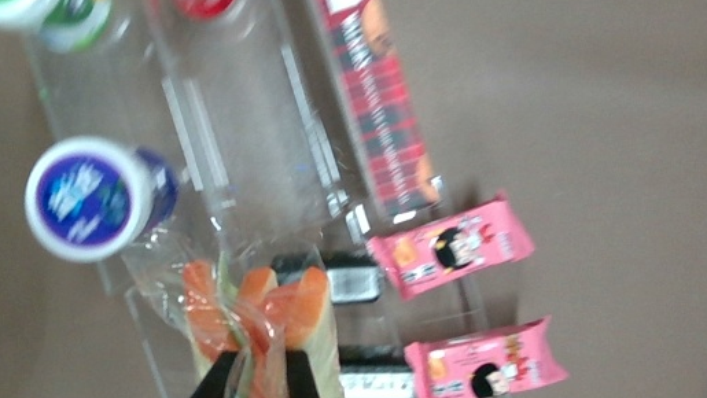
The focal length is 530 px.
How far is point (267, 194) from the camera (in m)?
0.462
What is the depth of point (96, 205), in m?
0.240
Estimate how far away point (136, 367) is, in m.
0.482
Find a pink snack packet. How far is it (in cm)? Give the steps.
Pixel: (500, 361)
Edges: (479, 334), (493, 396)
Apparent size = √((493 − 479)² + (396 − 334)²) = 64 px
Actual size ≈ 5.0 cm
Depth = focal length × actual size ÷ apparent size = 530 × 5.0 ÷ 64 = 41.4 cm
